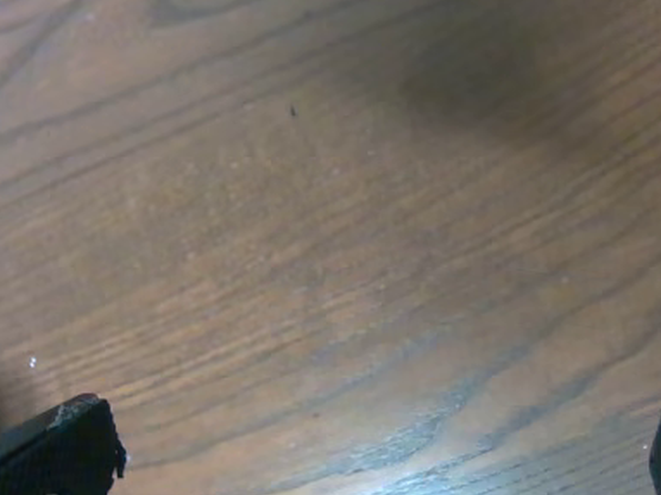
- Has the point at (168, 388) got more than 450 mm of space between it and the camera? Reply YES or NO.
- NO
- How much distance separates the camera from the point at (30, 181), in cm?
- Approx. 30.5 cm
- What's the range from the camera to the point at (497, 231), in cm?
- Approx. 23.5 cm
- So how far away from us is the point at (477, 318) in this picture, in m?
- Approx. 0.235 m
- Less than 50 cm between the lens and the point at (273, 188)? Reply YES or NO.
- YES
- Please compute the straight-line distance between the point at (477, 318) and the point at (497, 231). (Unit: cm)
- Approx. 3.8 cm
